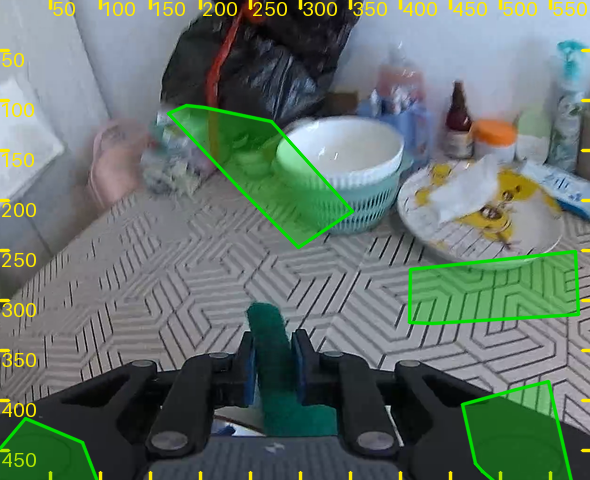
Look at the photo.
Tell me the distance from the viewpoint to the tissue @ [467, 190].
I'd estimate 38.4 centimetres.
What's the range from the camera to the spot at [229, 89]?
Somewhere near 48.2 centimetres.
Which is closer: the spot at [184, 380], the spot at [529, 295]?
Should be the spot at [184, 380].
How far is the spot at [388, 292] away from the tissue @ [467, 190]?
Roughly 16.8 centimetres in a straight line.
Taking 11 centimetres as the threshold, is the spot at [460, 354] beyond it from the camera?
Yes
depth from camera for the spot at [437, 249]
33.4 centimetres from the camera.
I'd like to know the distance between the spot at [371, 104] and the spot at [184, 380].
Around 43.8 centimetres, point to point.
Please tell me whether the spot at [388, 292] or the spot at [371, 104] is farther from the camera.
The spot at [371, 104], by depth.
